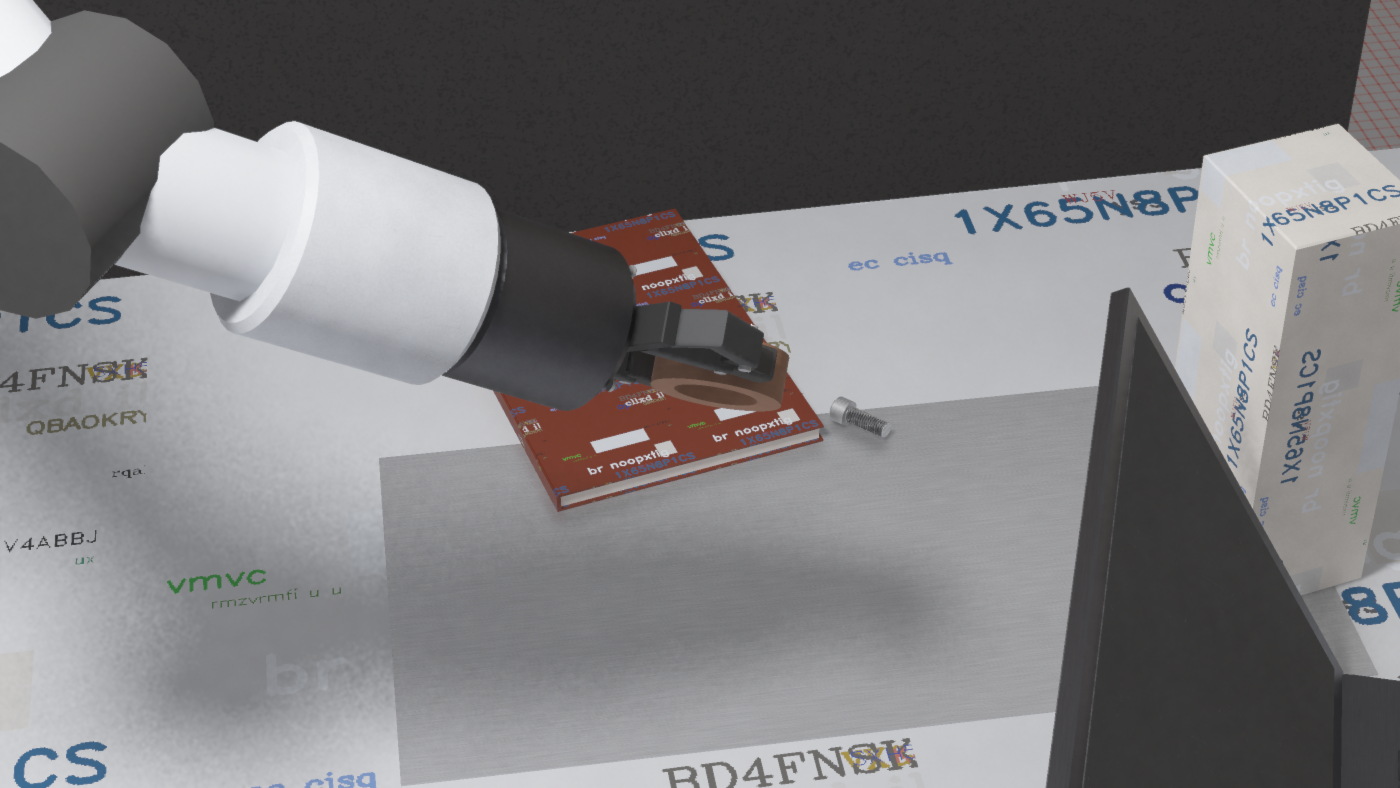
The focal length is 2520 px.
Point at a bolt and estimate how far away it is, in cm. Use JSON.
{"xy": [857, 417], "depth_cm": 119.7}
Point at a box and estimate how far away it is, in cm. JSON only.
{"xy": [1298, 338], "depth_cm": 100.8}
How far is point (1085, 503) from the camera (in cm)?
86.7
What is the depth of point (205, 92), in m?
1.52
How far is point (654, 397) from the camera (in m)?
1.21
